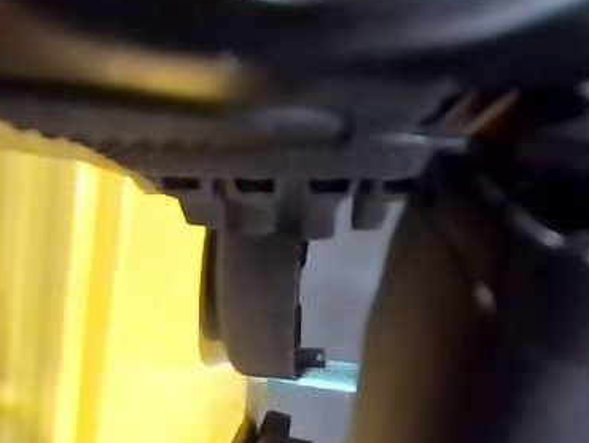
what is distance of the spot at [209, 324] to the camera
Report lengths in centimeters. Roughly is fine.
It's roughly 19 centimeters from the lens.
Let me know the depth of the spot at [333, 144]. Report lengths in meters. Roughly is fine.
Its depth is about 0.06 meters.
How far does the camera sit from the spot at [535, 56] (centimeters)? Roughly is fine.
Approximately 5 centimeters.
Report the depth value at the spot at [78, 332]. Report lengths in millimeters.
About 103 millimeters from the camera.
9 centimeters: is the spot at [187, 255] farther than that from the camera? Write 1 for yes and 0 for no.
1
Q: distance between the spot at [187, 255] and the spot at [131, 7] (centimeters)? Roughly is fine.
It comes to 12 centimeters.
